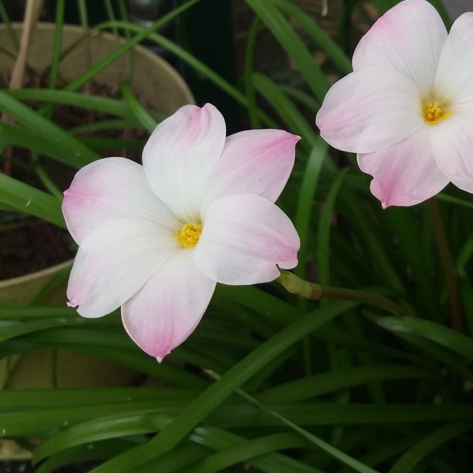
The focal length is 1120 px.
To fit around the green flower stem at (446, 266), the fingers should spread 0.4 centimeters.
